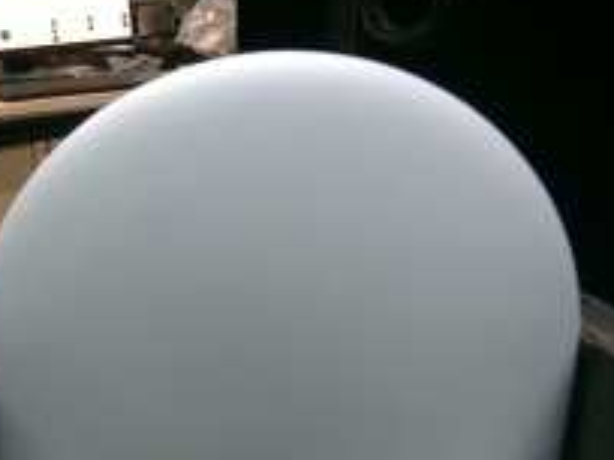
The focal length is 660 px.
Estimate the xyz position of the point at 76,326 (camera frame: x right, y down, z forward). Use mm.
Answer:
(-26, 11, 70)

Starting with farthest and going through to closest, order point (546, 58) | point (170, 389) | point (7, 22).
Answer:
1. point (7, 22)
2. point (546, 58)
3. point (170, 389)

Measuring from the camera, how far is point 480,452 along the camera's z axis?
7.7 centimetres

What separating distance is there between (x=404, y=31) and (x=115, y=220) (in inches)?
47.37

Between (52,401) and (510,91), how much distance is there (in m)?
1.171

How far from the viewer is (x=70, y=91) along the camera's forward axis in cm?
145.6

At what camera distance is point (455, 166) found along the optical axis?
0.079 metres

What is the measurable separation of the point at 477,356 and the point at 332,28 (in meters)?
1.275

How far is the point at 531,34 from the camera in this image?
44.27 inches

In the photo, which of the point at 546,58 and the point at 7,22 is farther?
the point at 7,22

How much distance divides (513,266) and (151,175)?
0.140ft

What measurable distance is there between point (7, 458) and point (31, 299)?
2.1cm

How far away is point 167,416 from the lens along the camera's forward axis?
2.74 inches

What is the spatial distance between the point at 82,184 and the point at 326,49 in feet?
4.266

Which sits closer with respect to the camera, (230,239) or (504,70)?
(230,239)

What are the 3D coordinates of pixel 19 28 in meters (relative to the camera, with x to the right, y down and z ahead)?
(-0.748, -0.528, 1.641)

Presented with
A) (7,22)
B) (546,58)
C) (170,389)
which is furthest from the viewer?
(7,22)

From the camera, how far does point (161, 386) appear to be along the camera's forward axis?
69 mm

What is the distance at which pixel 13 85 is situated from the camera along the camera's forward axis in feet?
4.868

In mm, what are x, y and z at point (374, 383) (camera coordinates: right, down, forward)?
(7, 17, 73)

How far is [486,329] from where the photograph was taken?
77 millimetres

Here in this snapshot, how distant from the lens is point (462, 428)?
0.248ft

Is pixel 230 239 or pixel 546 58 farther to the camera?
pixel 546 58
